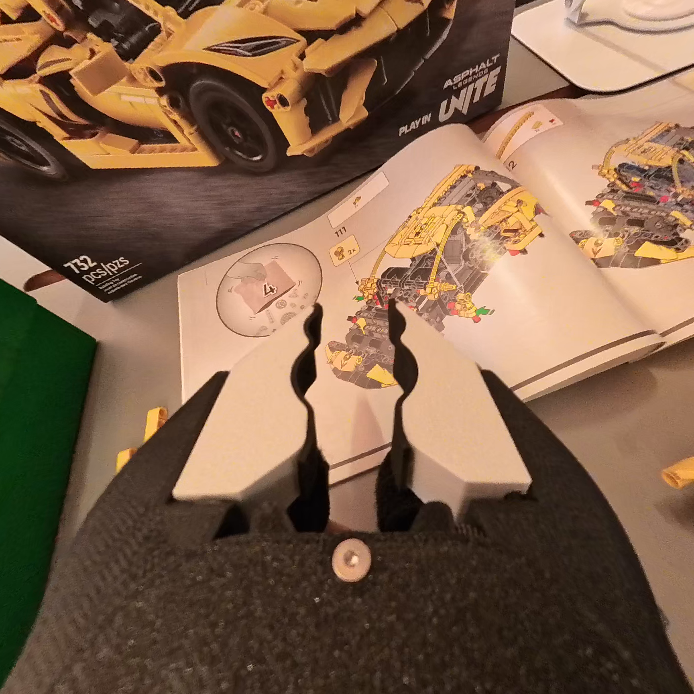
Q: Does the spot at 25,17 lie beyond 100 mm of the camera? Yes or no?
A: Yes.
Q: Could you estimate how far the spot at 22,440 is from the camera? Reply in plain English.
A: That's 197 mm.
Q: Distance, the spot at 257,204 to the spot at 330,347? Reply in plain English.
A: 139 mm or so.
